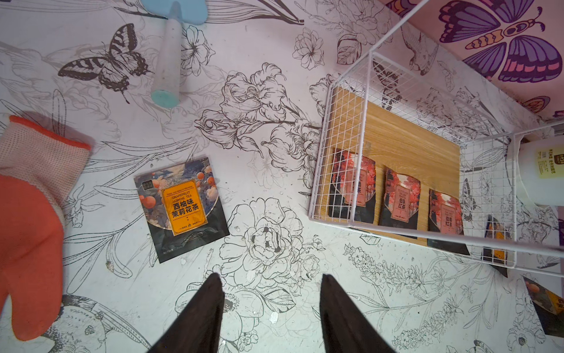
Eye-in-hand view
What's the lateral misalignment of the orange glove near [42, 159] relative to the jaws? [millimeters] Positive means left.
+216

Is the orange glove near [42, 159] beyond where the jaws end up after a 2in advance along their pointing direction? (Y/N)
Y

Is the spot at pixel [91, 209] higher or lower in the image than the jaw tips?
higher

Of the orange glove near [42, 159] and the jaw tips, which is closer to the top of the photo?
the orange glove near [42, 159]

